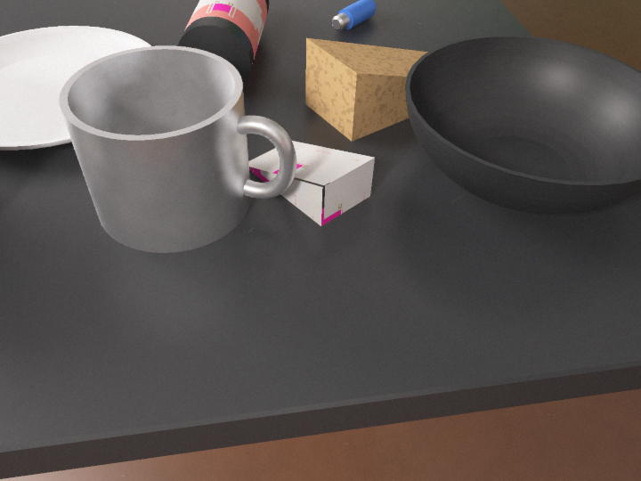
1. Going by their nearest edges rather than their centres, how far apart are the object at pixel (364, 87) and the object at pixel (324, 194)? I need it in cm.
3
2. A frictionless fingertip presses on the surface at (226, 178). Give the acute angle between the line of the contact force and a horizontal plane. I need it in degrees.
0
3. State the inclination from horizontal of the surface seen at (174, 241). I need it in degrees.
90
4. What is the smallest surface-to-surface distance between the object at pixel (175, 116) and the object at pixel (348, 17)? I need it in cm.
21
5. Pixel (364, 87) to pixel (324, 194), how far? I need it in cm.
10
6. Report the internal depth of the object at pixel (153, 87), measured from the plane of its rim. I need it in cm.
8
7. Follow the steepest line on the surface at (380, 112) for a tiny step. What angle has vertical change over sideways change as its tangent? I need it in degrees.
90
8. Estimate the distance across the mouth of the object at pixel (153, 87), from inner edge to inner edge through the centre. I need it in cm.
9
